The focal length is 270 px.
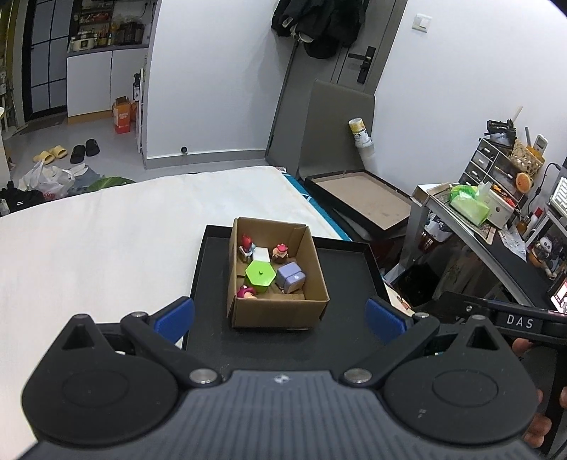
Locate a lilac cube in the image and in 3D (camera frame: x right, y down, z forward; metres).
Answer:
[291,278], at (0.020, 0.079, 0.510)

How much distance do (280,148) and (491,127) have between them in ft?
4.77

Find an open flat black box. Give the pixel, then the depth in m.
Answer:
(362, 198), 0.979 m

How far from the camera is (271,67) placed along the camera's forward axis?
1523mm

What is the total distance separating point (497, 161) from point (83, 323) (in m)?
0.96

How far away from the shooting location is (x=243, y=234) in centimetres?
55.5

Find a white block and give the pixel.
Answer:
[260, 254]

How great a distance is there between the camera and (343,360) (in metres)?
0.45

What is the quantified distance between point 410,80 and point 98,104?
2687mm

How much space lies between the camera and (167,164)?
166.0 centimetres

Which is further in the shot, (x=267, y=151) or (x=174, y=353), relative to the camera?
(x=267, y=151)

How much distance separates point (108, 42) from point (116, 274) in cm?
278.3

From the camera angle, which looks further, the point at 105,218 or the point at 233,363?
the point at 105,218

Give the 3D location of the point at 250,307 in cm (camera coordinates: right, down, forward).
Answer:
(-4.7, 11.0, 40.3)

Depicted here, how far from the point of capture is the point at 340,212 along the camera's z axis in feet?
2.84

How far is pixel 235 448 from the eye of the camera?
0.04 m

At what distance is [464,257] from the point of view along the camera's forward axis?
0.75 m

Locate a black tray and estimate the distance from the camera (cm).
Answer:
(350,279), 61.2 cm

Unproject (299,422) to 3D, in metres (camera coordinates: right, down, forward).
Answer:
(0.004, 0.039, 0.045)

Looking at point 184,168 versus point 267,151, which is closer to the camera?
point 184,168

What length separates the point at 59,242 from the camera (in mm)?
478

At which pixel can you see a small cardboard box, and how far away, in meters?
(280, 311), 0.417 meters

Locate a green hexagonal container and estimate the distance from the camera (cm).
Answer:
(260, 274), 49.1 cm
